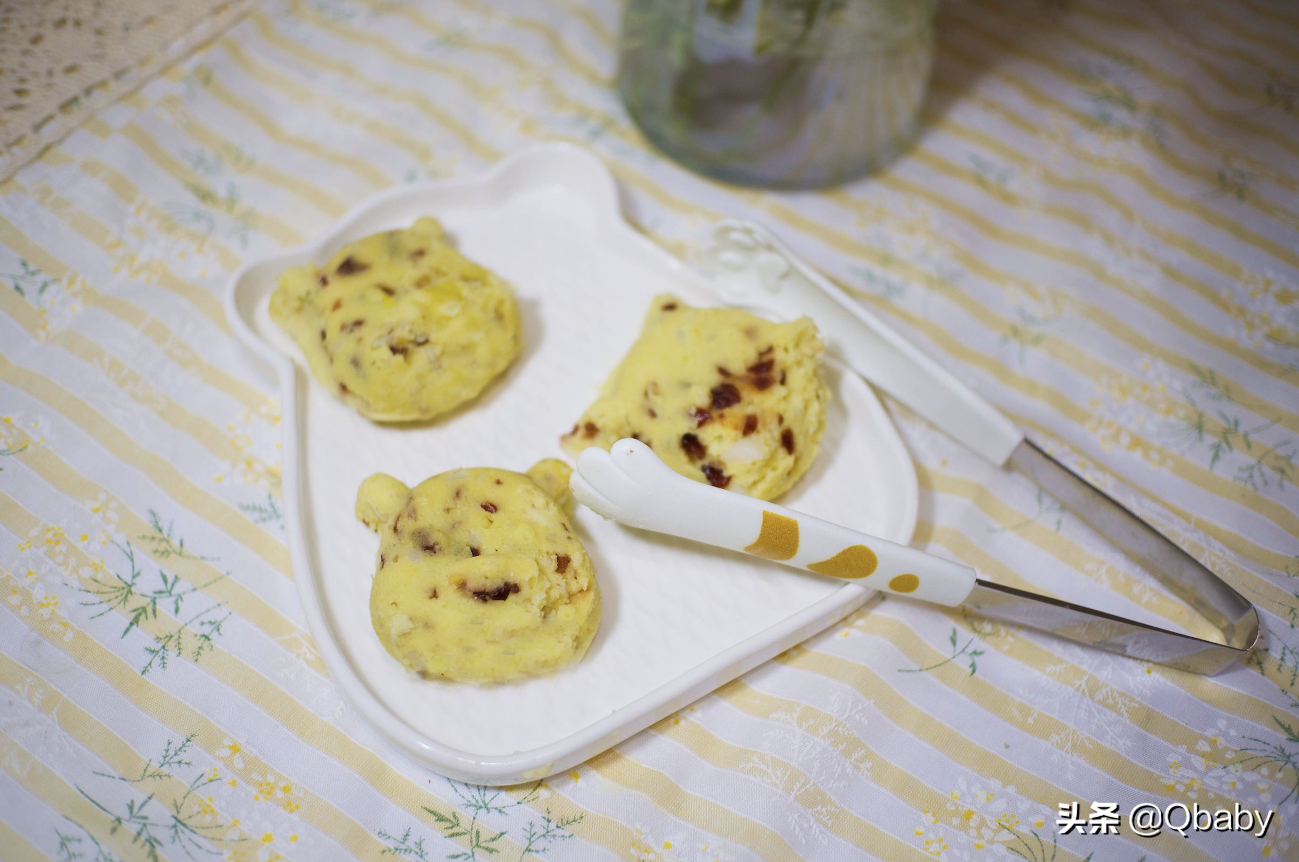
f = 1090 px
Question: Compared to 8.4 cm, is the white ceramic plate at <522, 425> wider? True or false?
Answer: true

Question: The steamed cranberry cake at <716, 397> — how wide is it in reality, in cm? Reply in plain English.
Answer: The steamed cranberry cake at <716, 397>: about 5.2 cm.

